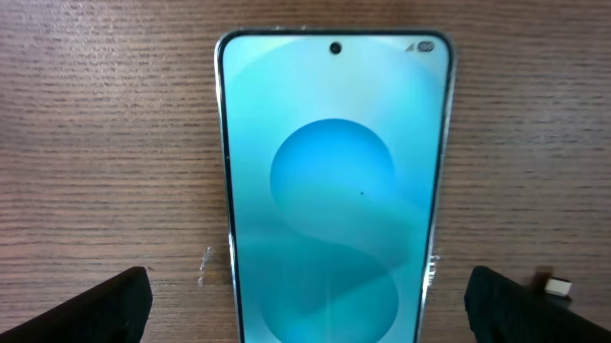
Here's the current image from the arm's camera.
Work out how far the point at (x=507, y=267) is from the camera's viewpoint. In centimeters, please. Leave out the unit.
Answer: 12.8
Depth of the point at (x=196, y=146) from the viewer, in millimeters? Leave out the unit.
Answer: 112
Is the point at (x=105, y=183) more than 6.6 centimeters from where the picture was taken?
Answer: yes
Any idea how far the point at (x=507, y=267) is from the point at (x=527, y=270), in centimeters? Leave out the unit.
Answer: 0.8
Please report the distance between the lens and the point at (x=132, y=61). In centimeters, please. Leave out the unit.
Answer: 10.4
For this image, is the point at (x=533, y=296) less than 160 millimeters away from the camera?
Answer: yes
